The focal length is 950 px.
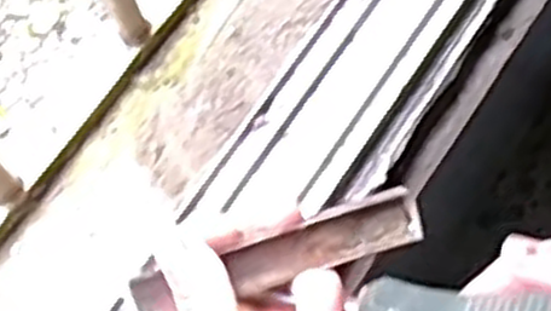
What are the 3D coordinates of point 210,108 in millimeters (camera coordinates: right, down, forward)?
(-34, -25, 514)

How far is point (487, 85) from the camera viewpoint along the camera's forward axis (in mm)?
532

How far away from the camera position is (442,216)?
1.711 meters

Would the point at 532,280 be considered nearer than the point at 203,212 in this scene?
Yes

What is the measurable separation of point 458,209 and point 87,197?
1.302 meters

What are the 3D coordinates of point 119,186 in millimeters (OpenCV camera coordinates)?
(-81, 16, 500)

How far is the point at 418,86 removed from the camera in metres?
0.500

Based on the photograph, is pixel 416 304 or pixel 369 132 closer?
pixel 416 304

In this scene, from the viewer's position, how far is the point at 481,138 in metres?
1.782

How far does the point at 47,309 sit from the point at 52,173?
0.232 feet

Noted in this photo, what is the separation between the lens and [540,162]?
1.818 meters

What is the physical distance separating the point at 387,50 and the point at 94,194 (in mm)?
171

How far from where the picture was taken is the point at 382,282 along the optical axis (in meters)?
0.352

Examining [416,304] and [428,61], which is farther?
[428,61]

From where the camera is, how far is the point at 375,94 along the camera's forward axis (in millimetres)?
501

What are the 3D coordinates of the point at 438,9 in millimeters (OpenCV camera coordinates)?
(89, -80, 515)

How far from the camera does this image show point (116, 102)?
519 mm

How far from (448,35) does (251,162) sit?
0.126m

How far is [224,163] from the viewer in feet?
1.643

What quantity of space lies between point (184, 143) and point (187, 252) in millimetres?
173

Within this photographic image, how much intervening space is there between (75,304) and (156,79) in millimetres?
127
